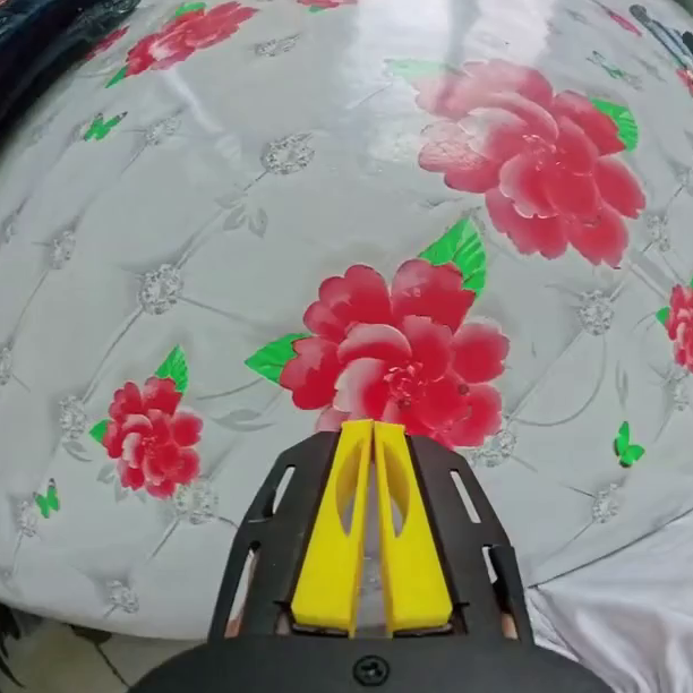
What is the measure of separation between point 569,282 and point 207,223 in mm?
221

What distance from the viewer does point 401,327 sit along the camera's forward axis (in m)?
0.169

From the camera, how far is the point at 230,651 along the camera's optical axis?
3.7cm

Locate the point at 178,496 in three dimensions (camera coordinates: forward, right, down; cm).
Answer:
(15.5, -9.9, 8.0)

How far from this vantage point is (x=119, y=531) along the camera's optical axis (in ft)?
0.492

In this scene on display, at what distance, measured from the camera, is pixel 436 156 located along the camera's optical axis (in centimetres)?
18.5

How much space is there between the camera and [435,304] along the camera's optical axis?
170 mm

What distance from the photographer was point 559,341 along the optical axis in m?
0.166

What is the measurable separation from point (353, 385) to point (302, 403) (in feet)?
0.093

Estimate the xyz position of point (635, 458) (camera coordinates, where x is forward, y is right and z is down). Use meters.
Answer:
(0.153, 0.201, 0.065)

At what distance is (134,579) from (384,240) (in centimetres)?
26.1

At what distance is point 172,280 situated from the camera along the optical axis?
176mm

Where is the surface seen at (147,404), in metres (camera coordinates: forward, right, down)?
(0.165, -0.117, 0.028)

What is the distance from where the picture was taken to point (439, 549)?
0.063 metres

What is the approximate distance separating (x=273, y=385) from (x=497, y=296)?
5.25 inches

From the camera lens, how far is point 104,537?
0.490 feet

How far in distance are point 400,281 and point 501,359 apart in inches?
2.77

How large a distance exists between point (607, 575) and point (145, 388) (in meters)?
0.338
